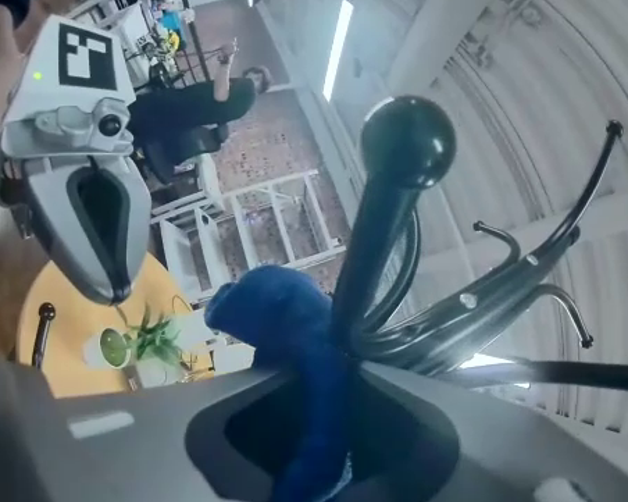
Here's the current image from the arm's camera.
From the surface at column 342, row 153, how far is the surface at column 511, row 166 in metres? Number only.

2.32

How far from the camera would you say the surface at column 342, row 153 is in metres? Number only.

3.01

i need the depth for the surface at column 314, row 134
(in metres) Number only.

3.18

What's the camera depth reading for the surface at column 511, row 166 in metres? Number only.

1.10

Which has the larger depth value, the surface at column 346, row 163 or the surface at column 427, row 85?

surface at column 346, row 163

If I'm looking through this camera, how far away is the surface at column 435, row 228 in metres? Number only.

2.14

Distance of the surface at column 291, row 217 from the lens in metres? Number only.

2.93

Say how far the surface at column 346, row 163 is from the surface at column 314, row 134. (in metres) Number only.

0.79

